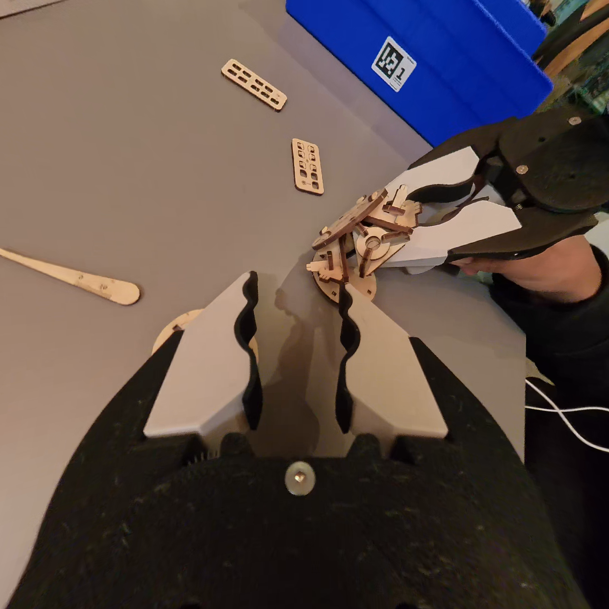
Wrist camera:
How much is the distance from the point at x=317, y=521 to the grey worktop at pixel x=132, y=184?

18.4 centimetres

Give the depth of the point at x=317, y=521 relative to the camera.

4.5 centimetres

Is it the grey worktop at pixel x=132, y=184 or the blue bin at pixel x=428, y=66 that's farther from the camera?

The blue bin

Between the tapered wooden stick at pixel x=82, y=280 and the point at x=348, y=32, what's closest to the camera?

The tapered wooden stick at pixel x=82, y=280

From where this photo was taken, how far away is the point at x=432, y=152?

17.4 centimetres

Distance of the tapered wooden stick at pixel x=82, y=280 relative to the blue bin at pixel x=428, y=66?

36.0 centimetres

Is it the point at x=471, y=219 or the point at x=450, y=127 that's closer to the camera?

The point at x=471, y=219

